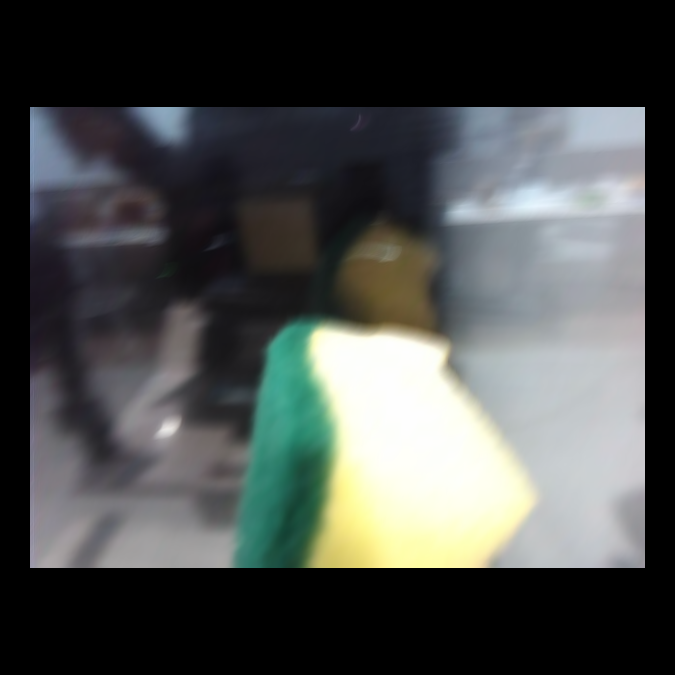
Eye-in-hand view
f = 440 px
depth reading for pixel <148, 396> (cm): 116.1
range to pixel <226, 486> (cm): 85.5
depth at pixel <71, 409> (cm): 88.0
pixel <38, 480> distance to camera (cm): 95.2
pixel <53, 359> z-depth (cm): 85.6
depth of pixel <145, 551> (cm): 76.4
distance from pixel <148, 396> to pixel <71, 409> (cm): 28.3
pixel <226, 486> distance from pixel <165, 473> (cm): 14.5
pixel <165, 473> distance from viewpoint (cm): 90.2
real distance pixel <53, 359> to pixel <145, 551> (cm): 40.7
